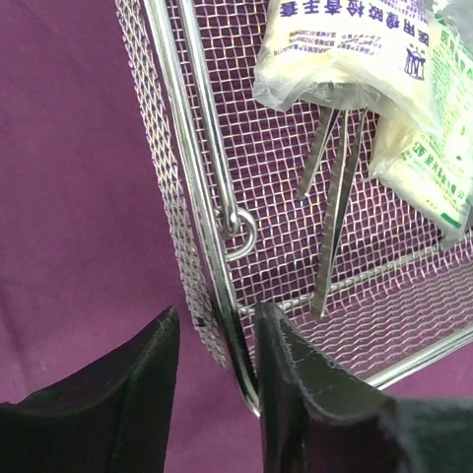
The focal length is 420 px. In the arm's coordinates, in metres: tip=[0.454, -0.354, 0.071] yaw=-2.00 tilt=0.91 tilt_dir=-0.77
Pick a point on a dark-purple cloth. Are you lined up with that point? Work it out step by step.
Dark-purple cloth: at (0, 268)
Where the gripper would land, going straight down: (223, 309)
Gap right in the image ≈ -0.074 m
Gap up in the image ≈ 0.012 m
Image right, in the arm's axes = (cos(yaw), sin(yaw)) = (cos(-2.00), sin(-2.00)) = (-0.416, -0.909)
Image up, in the arm's axes = (-sin(yaw), cos(yaw)) = (0.909, -0.416)
Move = gap right * image right + gap up * image up = -0.074 * (-0.416, -0.909) + 0.012 * (0.909, -0.416) = (0.042, 0.062) m
New position = tip + move = (0.454, -0.354) + (0.042, 0.062) = (0.496, -0.292) m
Length of the move = sqrt(0.042^2 + 0.062^2) = 0.075 m
Lined up (within 0.02 m)? 0.075 >= 0.02, so no
